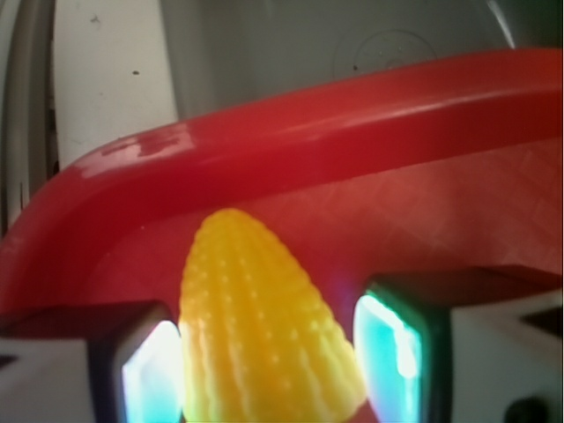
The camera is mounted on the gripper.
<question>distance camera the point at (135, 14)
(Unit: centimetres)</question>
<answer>9.2 cm.</answer>
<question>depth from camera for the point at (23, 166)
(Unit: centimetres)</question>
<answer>8.6 cm.</answer>
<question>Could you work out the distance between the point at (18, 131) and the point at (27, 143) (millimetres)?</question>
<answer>5 mm.</answer>
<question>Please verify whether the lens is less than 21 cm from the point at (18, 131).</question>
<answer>Yes.</answer>
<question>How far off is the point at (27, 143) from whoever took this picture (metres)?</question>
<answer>0.087 m.</answer>
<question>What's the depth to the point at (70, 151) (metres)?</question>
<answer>0.090 m.</answer>
